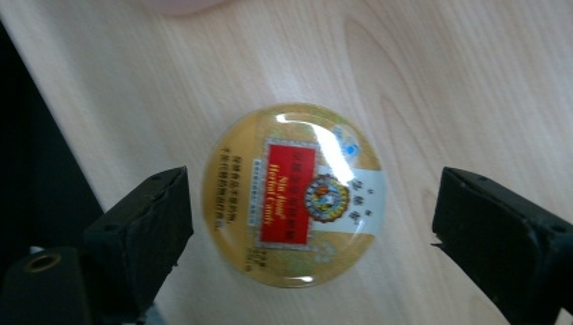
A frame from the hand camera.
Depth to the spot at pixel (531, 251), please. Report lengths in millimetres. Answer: 61 millimetres
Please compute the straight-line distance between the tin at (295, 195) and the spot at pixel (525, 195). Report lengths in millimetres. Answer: 122 millimetres
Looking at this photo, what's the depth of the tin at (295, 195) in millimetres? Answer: 110 millimetres
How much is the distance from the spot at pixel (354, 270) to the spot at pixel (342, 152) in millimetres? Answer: 61 millimetres
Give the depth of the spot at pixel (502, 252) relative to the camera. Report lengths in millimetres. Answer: 69 millimetres
